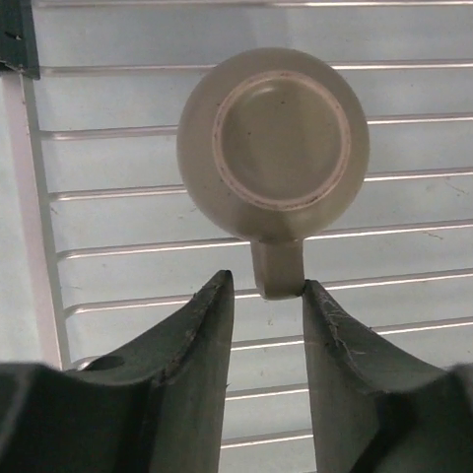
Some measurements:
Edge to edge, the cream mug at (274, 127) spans 5.5 centimeters.
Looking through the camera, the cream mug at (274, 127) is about 11.7 centimeters away.
